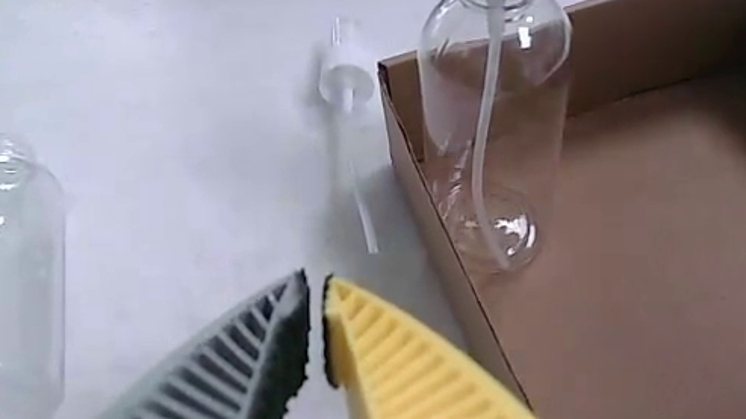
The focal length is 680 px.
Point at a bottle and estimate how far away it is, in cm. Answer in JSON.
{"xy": [494, 50], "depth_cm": 16.8}
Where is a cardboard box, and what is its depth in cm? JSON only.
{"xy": [668, 336], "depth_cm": 20.9}
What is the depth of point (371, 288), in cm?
23.4
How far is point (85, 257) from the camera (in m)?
0.256
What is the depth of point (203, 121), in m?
0.297
